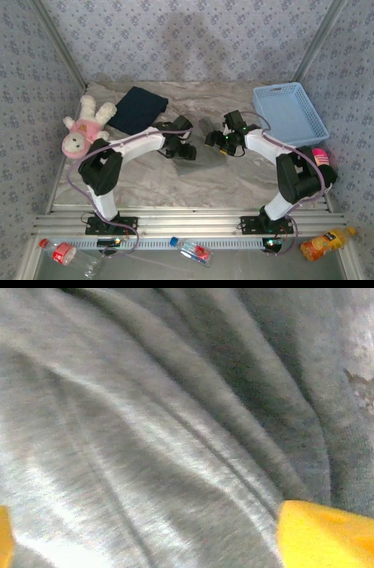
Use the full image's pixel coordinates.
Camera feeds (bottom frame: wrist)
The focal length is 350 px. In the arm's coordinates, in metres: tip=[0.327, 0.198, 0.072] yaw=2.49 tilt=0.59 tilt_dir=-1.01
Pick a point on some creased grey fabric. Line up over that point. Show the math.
Creased grey fabric: pixel (123, 397)
Going straight down, the gripper lands at: (190, 475)
Offset right in the image ≈ -0.019 m
Offset up in the image ≈ 0.028 m
Image right, in the arm's axes = (cos(yaw), sin(yaw)) = (cos(2.49), sin(2.49)) = (-0.795, 0.606)
Image up, in the arm's axes = (-sin(yaw), cos(yaw)) = (-0.606, -0.795)
Move = offset right · image right + offset up · image up = -0.019 · (-0.795, 0.606) + 0.028 · (-0.606, -0.795) = (-0.002, -0.034) m
Goal = tip + move = (0.327, 0.198) + (-0.002, -0.034) = (0.325, 0.164) m
Length of the move = √((-0.002)² + (-0.034)²) = 0.034 m
Already lined up (within 0.02 m)? 0.034 ≥ 0.02, so no
